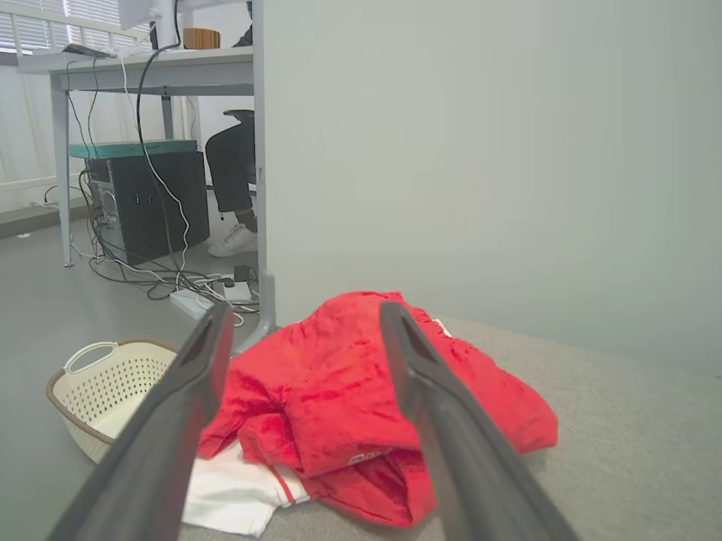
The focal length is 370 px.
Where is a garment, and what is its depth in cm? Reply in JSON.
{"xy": [229, 147], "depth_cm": 170.1}
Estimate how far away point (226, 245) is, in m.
1.827
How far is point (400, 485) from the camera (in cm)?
24.1
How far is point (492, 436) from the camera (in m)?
0.066
